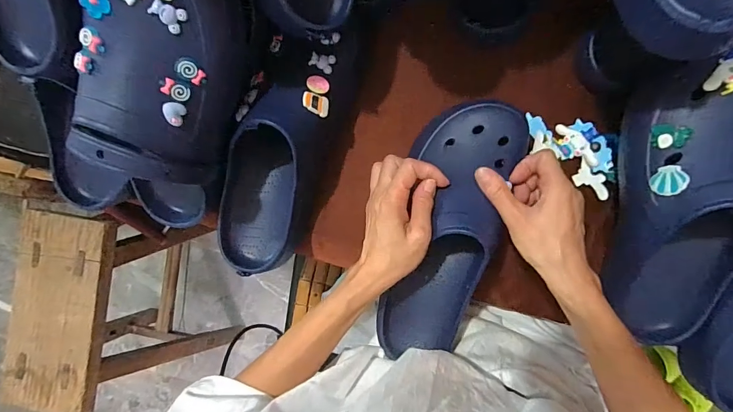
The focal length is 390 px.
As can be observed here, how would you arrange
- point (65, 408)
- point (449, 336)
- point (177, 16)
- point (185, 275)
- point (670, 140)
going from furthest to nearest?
point (185, 275), point (65, 408), point (449, 336), point (670, 140), point (177, 16)

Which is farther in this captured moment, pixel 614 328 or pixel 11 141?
pixel 11 141

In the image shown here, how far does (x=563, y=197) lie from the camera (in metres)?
0.347

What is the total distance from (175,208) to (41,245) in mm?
424

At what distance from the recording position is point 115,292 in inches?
49.54

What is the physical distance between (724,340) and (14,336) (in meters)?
1.049

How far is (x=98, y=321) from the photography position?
703mm

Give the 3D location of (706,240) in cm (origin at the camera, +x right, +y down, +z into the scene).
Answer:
(34.4, 3.5, 39.7)

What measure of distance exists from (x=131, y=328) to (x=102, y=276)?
451 millimetres

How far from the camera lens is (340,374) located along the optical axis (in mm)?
378

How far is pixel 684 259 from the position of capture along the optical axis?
0.414m

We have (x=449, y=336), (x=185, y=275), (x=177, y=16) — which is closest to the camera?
(x=177, y=16)

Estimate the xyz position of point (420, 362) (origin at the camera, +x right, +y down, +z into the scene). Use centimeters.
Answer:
(4.6, 13.3, 33.6)

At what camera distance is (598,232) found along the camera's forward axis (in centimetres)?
43.6

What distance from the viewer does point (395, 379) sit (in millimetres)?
304

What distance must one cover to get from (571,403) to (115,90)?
542 millimetres

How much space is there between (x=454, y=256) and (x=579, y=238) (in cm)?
12.9

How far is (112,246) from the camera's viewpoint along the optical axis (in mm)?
707

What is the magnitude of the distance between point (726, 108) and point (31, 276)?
1003mm

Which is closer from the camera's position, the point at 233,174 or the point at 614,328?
the point at 614,328

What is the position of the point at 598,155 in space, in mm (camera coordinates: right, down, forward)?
(250, -55, 425)

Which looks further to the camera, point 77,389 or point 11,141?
point 77,389

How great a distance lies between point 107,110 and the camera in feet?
1.055
